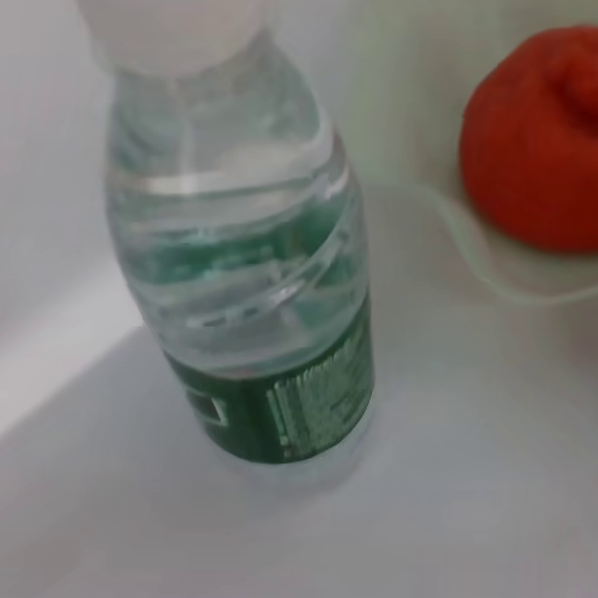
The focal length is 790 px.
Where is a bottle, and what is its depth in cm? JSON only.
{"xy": [235, 218], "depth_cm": 15.8}
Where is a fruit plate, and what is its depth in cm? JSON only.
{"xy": [430, 33], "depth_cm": 33.0}
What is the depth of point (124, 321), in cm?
30.2
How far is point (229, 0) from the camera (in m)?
0.127
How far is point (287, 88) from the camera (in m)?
0.156
